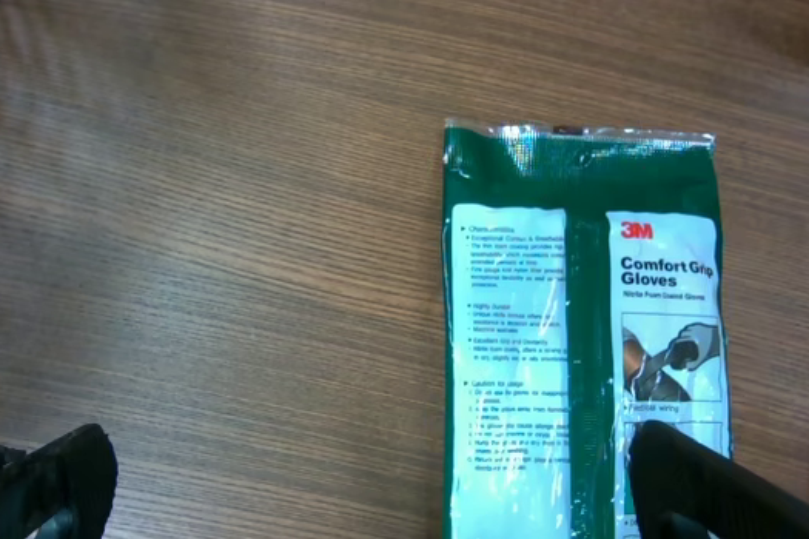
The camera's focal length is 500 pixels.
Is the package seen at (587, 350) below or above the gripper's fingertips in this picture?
In the picture, the package seen at (587, 350) is above the gripper's fingertips.
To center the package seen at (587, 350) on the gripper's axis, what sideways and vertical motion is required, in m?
You'd move 0.094 m to the right and 0.054 m down.
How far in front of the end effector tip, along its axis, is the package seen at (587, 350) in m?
Looks like 0.113 m.
